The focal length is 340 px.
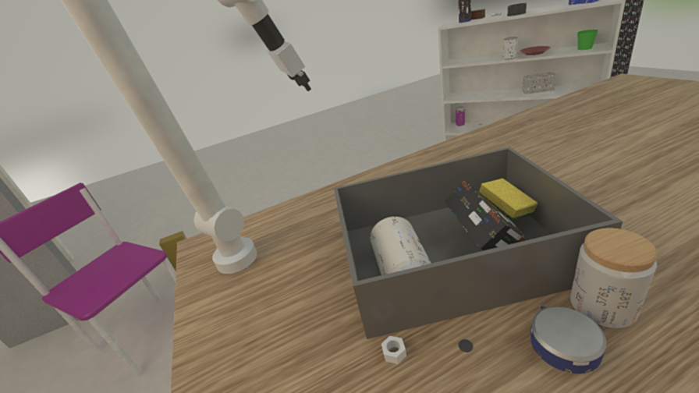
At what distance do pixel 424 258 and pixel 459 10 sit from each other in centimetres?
192.8

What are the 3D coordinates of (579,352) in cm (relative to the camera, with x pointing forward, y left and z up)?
(42.4, -29.0, -19.6)

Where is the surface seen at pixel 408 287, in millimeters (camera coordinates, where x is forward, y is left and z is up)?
(492, -86, -133)

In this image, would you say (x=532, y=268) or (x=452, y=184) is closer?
(x=532, y=268)

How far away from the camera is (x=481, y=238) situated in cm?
56.4

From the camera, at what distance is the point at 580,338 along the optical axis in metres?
0.439

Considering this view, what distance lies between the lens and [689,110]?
38.61 inches

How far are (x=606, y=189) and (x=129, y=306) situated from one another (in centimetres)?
250.2

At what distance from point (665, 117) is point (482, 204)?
2.654 feet

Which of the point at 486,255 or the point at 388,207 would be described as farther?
the point at 388,207

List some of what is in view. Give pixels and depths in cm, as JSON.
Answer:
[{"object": "nut", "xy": [396, 355], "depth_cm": 48.6}, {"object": "sponge", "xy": [508, 199], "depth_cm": 64.9}, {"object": "can", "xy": [567, 340], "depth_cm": 43.9}, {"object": "coin", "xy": [465, 345], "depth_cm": 49.4}]

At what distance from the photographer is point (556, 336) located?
0.446 metres

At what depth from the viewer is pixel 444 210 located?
784 mm

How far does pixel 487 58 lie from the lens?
2.061 m

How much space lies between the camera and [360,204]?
2.482 feet

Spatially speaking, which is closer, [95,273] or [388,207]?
[388,207]

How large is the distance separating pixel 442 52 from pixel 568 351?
2.027 metres

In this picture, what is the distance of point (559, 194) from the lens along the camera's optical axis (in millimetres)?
599
